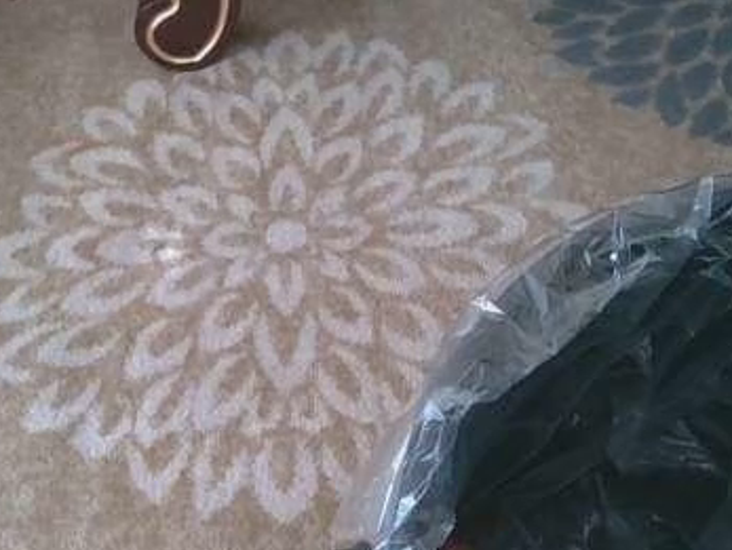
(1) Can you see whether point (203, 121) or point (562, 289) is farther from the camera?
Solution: Point (203, 121)
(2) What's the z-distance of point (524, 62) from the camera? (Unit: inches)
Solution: 28.9 inches
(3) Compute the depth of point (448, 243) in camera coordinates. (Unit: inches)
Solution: 24.5 inches
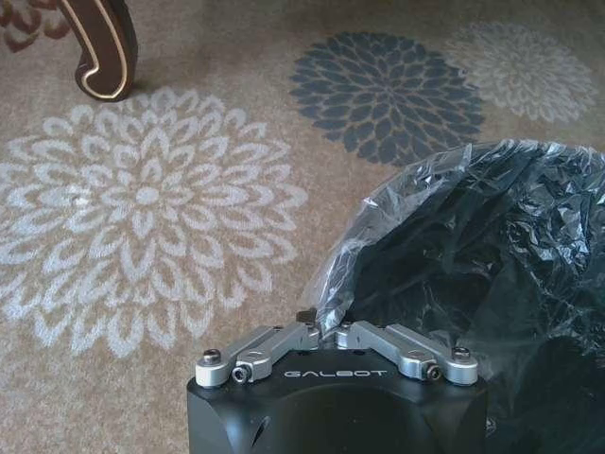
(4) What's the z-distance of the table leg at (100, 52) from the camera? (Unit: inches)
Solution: 21.1 inches
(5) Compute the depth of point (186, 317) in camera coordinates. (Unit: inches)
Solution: 17.9 inches
